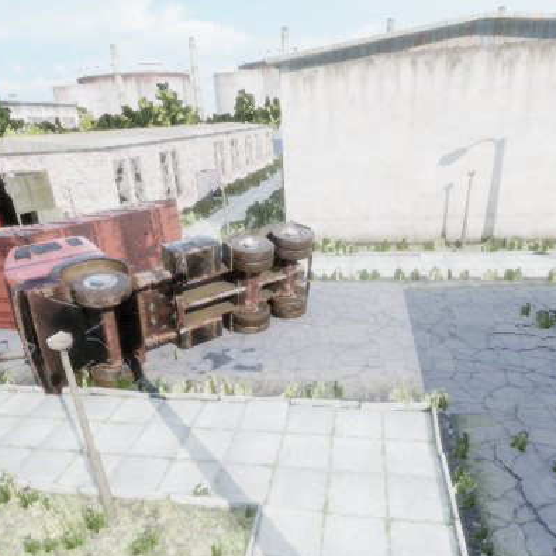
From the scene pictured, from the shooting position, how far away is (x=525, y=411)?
9.17m

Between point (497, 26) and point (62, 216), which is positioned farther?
point (62, 216)

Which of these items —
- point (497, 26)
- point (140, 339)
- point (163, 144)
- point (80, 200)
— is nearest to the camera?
point (140, 339)

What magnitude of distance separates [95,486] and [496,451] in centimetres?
738

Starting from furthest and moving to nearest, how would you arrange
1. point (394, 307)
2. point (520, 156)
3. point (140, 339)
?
1. point (520, 156)
2. point (394, 307)
3. point (140, 339)

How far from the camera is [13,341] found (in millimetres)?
13867

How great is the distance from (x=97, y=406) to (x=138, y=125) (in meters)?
63.5

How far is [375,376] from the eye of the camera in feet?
35.6

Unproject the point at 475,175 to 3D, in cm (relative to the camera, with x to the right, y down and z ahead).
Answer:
(871, -440, 2067)

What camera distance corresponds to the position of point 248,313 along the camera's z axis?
13.6 metres

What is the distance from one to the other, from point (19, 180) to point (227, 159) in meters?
25.5

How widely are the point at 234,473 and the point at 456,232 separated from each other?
17376 millimetres

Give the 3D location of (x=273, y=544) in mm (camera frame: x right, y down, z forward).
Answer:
(-64, 4009, 6315)

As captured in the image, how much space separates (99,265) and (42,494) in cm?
570

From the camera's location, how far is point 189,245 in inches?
473

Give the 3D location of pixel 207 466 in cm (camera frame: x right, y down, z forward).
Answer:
(-133, 357, 811)

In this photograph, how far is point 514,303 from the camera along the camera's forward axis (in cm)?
1451

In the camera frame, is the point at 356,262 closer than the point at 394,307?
No

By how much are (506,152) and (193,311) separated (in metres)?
15.4

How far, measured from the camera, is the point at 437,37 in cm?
1941

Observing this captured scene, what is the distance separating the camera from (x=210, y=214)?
3247 cm

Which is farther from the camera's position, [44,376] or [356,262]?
[356,262]

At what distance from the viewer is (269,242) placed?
43.1 ft
